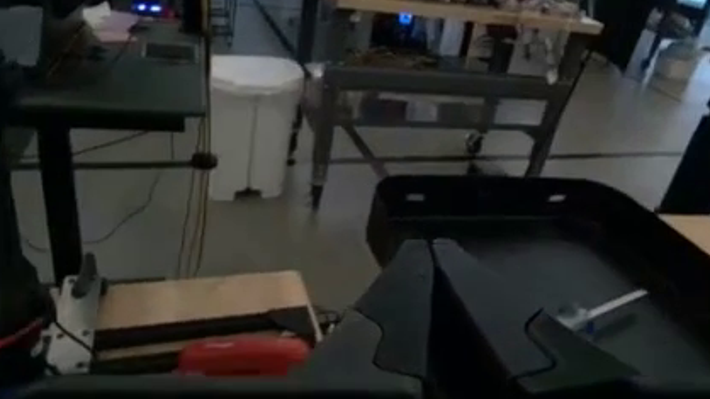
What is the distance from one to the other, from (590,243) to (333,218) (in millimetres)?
2061

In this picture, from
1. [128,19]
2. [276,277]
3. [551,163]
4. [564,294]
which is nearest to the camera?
[564,294]

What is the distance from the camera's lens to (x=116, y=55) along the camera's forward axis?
3.727 feet

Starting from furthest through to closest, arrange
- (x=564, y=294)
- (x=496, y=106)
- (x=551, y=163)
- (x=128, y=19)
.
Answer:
(x=551, y=163) → (x=496, y=106) → (x=128, y=19) → (x=564, y=294)

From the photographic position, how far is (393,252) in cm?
34.7

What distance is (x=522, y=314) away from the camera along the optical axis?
0.072 meters

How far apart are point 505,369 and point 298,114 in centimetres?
255.4

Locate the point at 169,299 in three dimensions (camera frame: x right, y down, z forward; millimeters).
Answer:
(-286, 153, 862)

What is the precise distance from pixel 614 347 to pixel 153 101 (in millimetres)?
873

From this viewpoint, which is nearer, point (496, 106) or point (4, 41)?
point (4, 41)

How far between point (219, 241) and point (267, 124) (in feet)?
1.736

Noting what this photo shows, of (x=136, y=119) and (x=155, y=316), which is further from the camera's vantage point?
(x=136, y=119)

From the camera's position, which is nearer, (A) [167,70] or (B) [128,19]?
(A) [167,70]

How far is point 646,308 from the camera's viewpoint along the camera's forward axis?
1.238 ft

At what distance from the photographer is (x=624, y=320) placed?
1.188ft

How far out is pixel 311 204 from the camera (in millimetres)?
2547

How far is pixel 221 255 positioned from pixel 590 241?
1851 mm

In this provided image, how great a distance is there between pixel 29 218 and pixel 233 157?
31.90 inches

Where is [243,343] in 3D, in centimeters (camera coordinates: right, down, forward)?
(-14.7, 19.0, 74.3)

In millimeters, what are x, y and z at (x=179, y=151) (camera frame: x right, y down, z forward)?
(-883, -242, 2771)

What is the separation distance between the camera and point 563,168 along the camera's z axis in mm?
3090

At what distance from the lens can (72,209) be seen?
5.089 ft

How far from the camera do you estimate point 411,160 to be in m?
2.975
